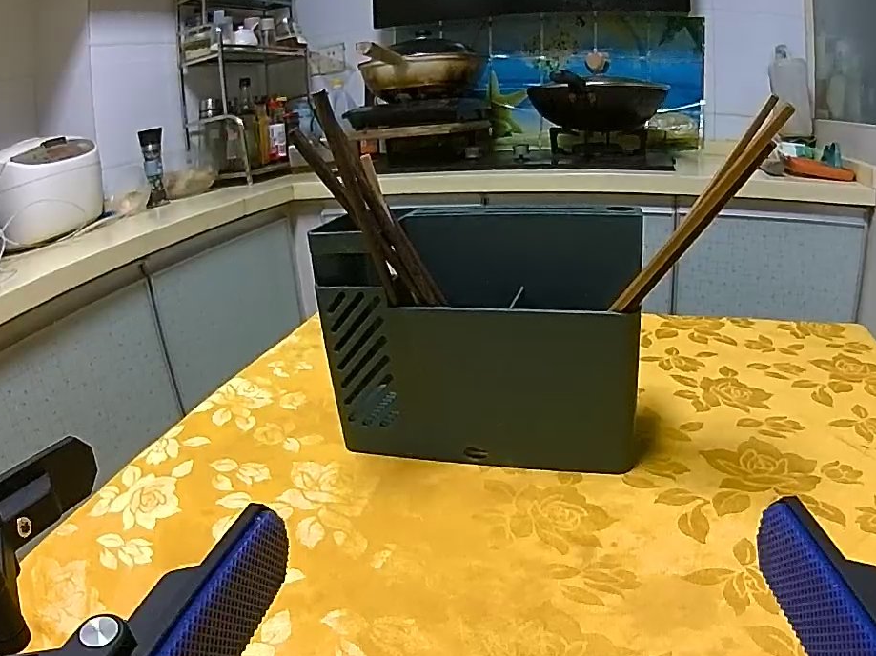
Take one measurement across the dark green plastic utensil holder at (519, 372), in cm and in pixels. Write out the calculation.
Actual size ≈ 17.2 cm
Edge pixels: (475, 207), (475, 463)
Size in pixels = 463 − 207 = 256 px
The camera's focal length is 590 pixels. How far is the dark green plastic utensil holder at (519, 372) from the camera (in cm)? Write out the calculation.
Distance = focal length × actual size / size in pixels = 590 × 17.2 / 256 = 39.6 cm
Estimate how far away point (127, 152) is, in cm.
108.5
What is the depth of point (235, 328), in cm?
105.0
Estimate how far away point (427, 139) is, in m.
1.28
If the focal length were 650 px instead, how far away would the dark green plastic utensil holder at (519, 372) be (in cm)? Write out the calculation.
Distance = focal length × actual size / size in pixels = 650 × 17.2 / 256 = 43.7 cm
